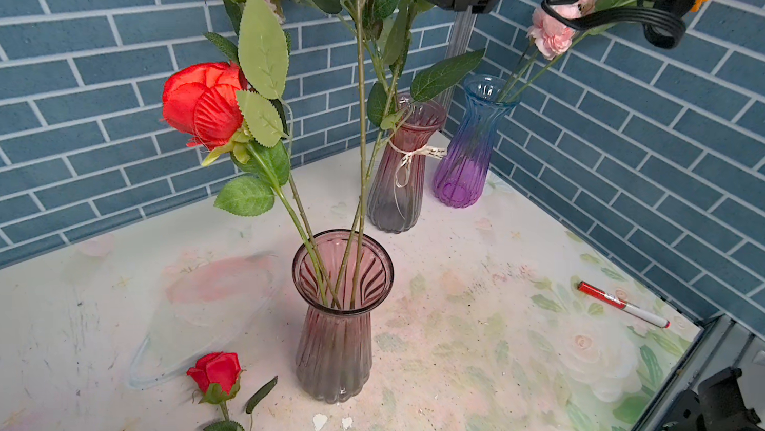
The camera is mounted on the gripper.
To grasp the red rose located at (200, 108), what opening width is needed, in mm? Answer in a sentence. Answer: In reality, the red rose located at (200, 108) is 54 mm wide.
Between the white rose located at (596, 352) and the red marker located at (586, 287), how far is it, in mm? Answer in a sentence. Answer: The estimated distance from the white rose located at (596, 352) to the red marker located at (586, 287) is 118 mm.
Please compare the red rose located at (200, 108) and the red marker located at (586, 287) and say which is nearer to the camera. Answer in a sentence. Answer: Of the red rose located at (200, 108) and the red marker located at (586, 287), the camera is closer to the red rose.
From where this photo was taken, how far away is the white rose located at (596, 352), in mm? Answer in a sentence. Answer: From the lens, the white rose located at (596, 352) is about 554 mm away.
